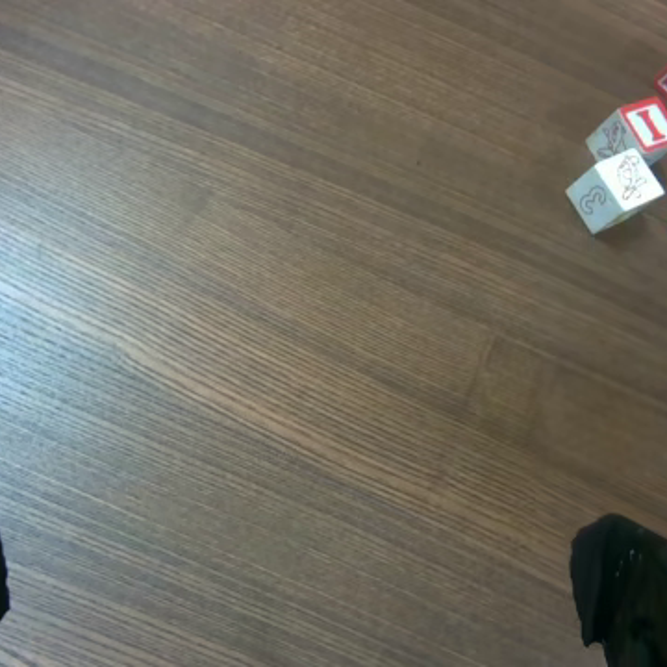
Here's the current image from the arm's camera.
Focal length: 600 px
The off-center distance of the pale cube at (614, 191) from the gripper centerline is 16 centimetres to the right.
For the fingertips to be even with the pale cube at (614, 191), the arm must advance 24 centimetres.
